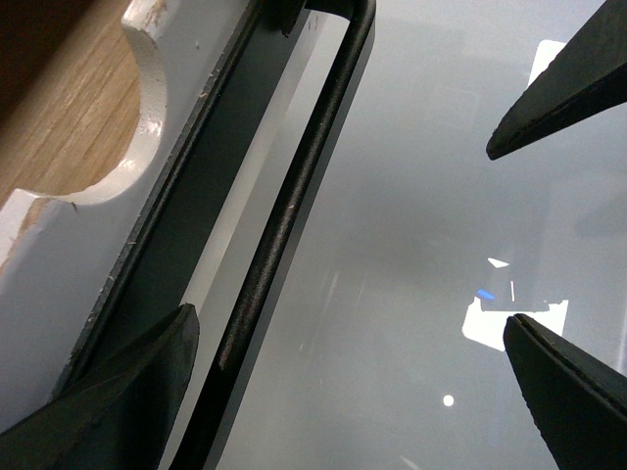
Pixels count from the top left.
### Work out how much farther the surface at [389, 283] lies from the camera than the surface at [69, 206] does. I need it in metres. Return JSON.
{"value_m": 0.187}

### Along the viewing direction, how far away is the handle at [284, 225], in metres? Return JSON.
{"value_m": 0.096}

### distance from camera to the surface at [350, 447], in metres? Return JSON.
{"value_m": 0.228}

